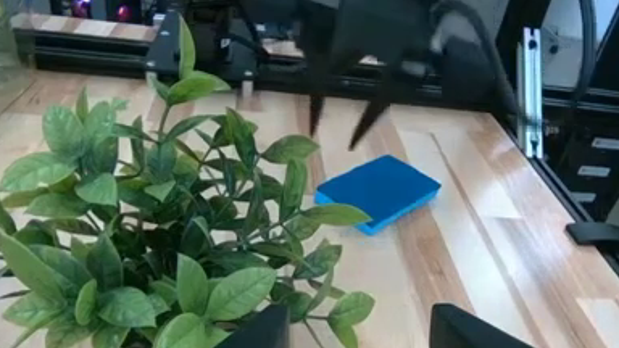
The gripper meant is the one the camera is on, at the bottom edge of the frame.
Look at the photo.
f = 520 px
(1) Is the sponge at (379,189) on the gripper's right or left side?
(A) left (B) right
Solution: (B) right
(2) how far do the fingers have to go forward to get to the sponge at (379,189)
(A) 74 cm (B) 34 cm (C) 158 cm
Solution: (B) 34 cm
